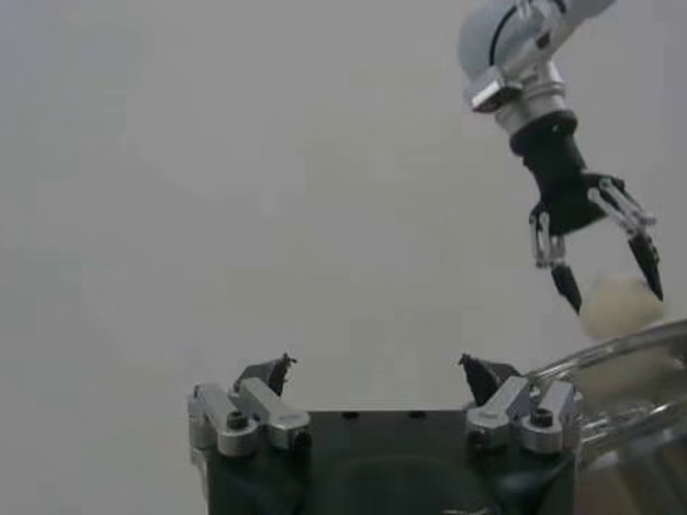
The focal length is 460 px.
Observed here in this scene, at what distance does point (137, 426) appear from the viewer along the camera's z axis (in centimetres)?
64.5

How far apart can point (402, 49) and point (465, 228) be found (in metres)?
0.343

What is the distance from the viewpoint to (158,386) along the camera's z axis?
659 mm

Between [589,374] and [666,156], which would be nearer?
[589,374]

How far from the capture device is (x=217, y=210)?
721mm

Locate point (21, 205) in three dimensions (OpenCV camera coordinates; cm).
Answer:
(-47.4, -7.7, 68.1)

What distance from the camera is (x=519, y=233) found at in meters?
0.784

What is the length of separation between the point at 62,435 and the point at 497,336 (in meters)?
0.654

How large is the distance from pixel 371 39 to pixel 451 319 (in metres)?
0.508

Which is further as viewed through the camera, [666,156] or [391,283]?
[666,156]

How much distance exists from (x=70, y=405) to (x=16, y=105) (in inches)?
18.00

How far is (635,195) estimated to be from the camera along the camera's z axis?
859 millimetres

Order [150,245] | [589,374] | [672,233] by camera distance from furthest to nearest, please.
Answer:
1. [672,233]
2. [150,245]
3. [589,374]

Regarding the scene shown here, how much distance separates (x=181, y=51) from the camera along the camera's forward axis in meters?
0.763

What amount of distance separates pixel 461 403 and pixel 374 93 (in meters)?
0.534

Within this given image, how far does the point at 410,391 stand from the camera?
2.303 feet

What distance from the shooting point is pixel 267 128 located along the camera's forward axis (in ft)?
2.486

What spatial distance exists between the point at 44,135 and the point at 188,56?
0.832 feet

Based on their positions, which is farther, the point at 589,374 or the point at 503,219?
the point at 503,219

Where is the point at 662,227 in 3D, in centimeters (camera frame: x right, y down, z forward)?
(60.6, -5.7, 85.6)

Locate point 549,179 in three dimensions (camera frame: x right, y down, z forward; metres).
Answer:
(0.194, -0.073, 0.429)

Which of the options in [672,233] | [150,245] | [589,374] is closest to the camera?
[589,374]

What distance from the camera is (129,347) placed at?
2.180ft
